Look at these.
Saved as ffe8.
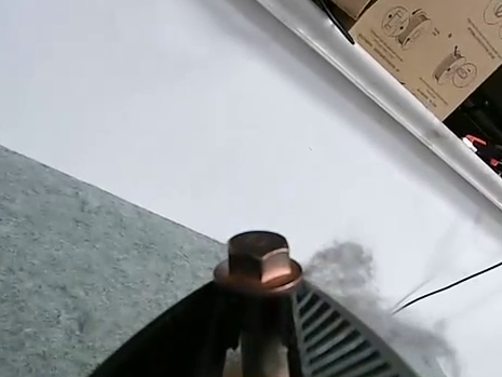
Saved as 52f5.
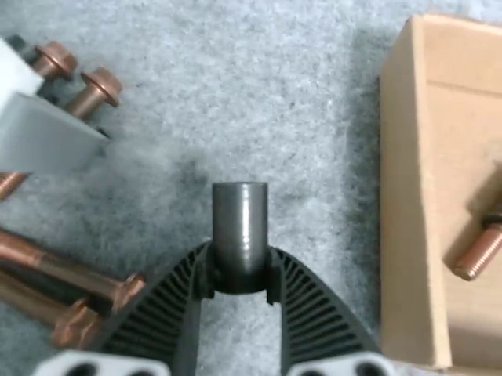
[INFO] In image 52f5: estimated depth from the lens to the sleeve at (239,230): 4.6 inches.
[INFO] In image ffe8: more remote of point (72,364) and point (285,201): Point (285,201).
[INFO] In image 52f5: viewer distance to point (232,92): 7.2 inches.
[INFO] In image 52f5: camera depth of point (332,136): 7.2 inches.
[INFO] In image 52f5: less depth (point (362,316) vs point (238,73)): Point (362,316).
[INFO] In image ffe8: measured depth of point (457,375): 32.6 inches.
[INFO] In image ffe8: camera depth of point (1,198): 14.5 inches.
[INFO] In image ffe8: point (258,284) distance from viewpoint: 4.6 inches.
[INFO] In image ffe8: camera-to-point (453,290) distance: 28.0 inches.
